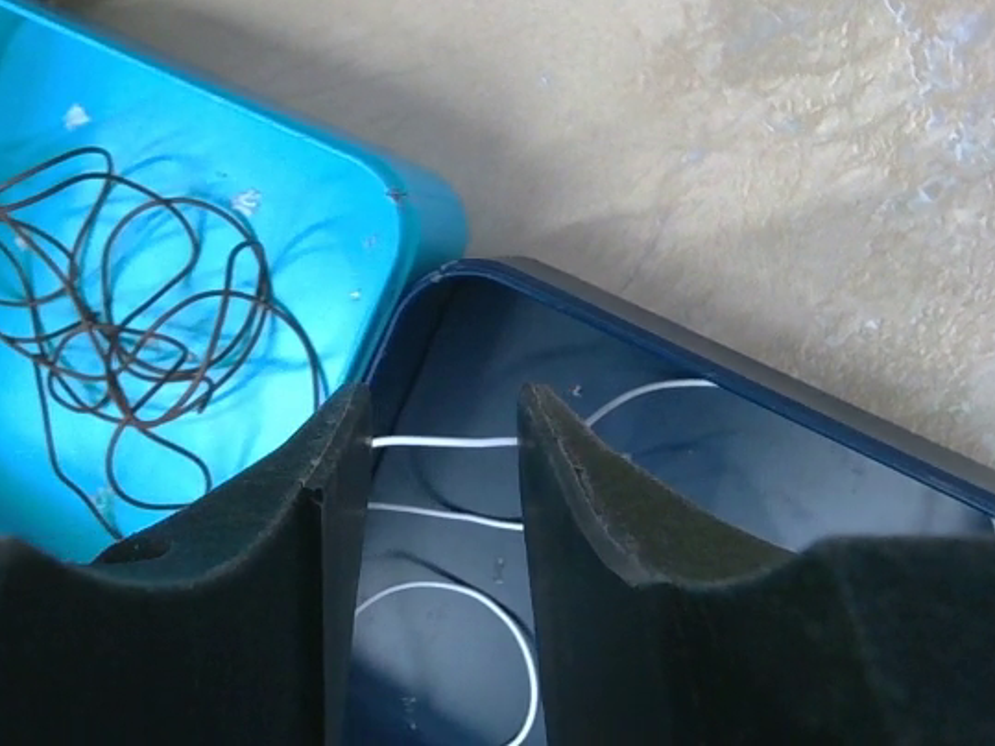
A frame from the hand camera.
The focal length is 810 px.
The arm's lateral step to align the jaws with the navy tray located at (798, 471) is 10.0 cm right.
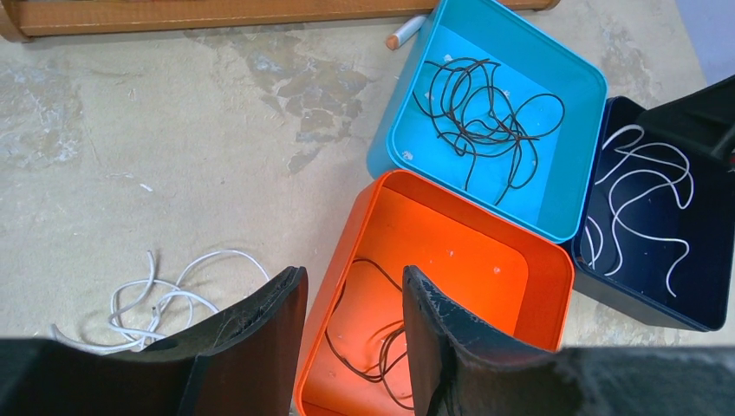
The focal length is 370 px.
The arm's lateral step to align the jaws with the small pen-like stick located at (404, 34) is 3.8 cm right.
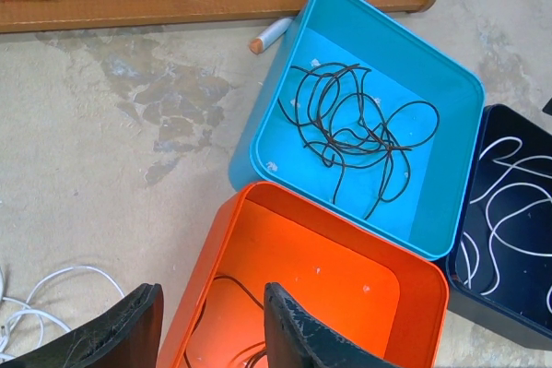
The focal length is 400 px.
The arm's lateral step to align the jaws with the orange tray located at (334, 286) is 9.5 cm right.
